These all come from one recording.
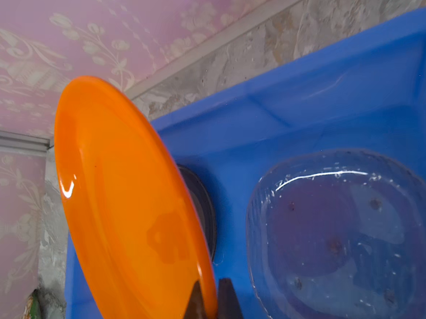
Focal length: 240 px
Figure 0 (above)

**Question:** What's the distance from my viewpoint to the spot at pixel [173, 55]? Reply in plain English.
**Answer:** 38.2 cm.

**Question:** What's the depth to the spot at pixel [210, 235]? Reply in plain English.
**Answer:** Somewhere near 26.0 cm.

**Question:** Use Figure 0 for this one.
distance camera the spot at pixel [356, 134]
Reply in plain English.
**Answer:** The depth is 20.7 cm.

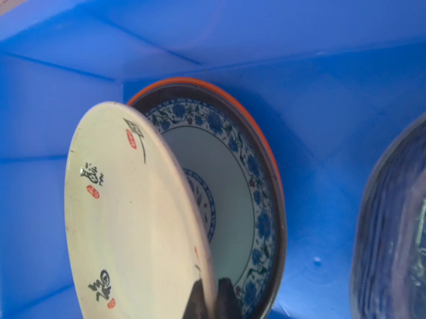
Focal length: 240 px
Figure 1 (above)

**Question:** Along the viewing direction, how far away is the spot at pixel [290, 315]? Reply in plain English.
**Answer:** Close to 15.1 cm.

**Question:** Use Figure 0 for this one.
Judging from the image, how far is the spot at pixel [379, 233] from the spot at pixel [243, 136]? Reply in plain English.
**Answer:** Around 13.4 cm, point to point.

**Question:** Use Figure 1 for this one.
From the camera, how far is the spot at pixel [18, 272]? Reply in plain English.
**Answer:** The depth is 16.2 cm.

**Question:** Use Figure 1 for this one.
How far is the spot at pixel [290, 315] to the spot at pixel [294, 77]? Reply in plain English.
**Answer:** Around 13.2 cm.

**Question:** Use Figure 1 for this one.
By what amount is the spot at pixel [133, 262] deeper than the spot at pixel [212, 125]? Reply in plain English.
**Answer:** It's 2.1 cm deeper.

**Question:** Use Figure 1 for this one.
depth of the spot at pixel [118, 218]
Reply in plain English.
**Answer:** It's 16.1 cm away.

